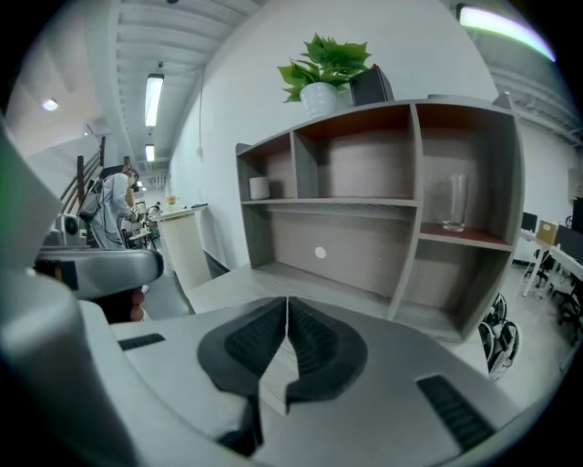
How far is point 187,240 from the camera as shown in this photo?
2.974ft

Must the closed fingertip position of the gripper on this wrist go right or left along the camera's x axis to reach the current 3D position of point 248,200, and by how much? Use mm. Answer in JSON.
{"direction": "left", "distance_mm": 182}

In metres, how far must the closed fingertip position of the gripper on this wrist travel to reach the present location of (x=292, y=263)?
0.57

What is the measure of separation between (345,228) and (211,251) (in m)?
1.66

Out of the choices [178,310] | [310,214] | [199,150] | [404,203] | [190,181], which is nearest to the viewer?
[404,203]

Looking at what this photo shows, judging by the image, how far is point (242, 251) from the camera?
1008 mm

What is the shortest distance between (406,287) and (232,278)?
2.275ft

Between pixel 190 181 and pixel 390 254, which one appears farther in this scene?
pixel 190 181

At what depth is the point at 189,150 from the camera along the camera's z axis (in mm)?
1430

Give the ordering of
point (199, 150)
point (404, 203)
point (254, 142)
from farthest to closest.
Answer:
1. point (199, 150)
2. point (254, 142)
3. point (404, 203)

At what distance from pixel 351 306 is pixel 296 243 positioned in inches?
13.40

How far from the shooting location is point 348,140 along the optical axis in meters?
0.37

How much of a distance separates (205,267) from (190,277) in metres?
0.16

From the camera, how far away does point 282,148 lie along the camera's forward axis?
1.615ft

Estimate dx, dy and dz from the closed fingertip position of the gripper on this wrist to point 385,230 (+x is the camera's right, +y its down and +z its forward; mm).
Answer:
(298, -55, 261)

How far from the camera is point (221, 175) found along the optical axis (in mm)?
953

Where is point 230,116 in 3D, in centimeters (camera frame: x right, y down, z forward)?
(-39.4, -76.8, 71.9)

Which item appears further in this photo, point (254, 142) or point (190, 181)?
point (190, 181)

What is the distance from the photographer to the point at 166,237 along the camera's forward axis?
2.701 ft

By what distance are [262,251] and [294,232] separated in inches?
8.36

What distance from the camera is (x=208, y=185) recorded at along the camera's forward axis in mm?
1186

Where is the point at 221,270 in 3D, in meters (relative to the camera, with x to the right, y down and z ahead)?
(-0.819, 0.475, 1.523)

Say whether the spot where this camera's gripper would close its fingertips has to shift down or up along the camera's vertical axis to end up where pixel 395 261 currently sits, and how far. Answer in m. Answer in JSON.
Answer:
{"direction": "down", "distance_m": 0.042}

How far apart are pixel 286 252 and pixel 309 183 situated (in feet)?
1.20

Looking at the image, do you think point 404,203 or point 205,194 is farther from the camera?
point 205,194

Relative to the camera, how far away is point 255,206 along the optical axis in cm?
63.9

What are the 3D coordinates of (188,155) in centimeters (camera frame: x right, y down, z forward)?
(-142.6, -105.9, 152.2)
